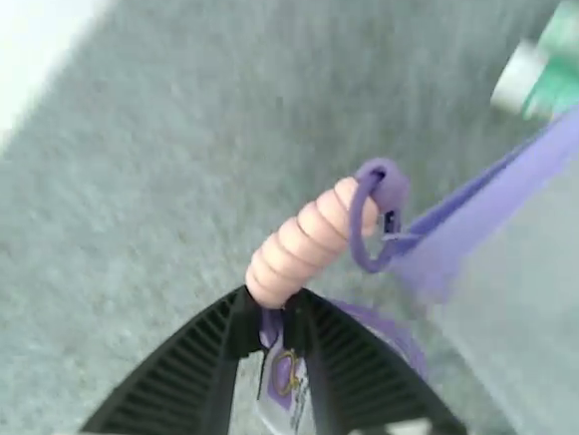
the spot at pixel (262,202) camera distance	0.21 metres
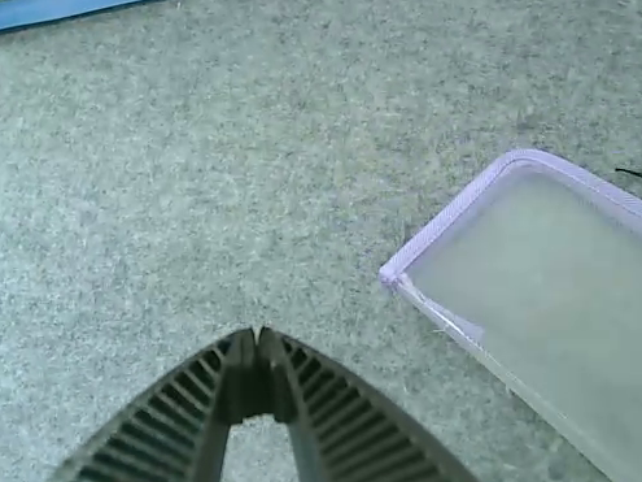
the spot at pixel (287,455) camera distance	0.28 metres
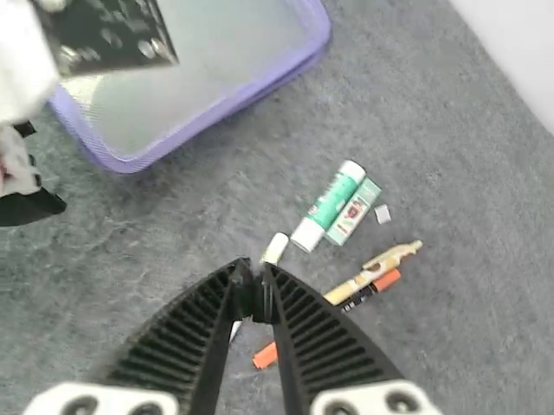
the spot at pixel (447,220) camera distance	0.35 metres
